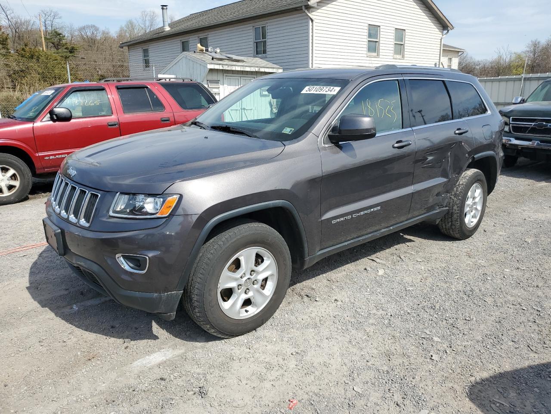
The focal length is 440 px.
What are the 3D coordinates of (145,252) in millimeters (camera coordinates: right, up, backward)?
(-788, -273, -2676)

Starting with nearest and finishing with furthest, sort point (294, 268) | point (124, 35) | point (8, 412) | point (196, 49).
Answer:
point (8, 412)
point (294, 268)
point (196, 49)
point (124, 35)

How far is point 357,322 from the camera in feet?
11.2

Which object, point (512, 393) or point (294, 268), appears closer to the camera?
point (512, 393)

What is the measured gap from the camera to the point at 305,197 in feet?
10.8

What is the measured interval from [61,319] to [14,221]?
3.26 metres

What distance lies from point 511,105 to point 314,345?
9018 mm

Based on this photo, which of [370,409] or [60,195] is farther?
[60,195]

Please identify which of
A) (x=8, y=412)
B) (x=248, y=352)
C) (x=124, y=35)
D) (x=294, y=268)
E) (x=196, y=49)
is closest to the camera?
(x=8, y=412)

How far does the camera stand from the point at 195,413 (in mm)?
2479

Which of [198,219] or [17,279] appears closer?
[198,219]

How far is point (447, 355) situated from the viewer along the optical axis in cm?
299

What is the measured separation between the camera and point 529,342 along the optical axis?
3146 mm

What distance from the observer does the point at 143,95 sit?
802cm

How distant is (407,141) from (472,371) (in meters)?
2.04

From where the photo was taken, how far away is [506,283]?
407 cm

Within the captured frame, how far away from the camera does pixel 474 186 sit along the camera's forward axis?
5.04 m

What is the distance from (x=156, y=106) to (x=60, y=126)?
1.69 metres

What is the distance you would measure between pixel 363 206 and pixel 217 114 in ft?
5.47

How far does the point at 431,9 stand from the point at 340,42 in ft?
23.7

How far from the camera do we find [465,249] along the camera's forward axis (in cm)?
493

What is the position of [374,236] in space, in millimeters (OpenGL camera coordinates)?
(899, -268, -4012)

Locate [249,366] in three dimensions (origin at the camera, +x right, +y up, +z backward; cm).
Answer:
(-17, -104, -289)
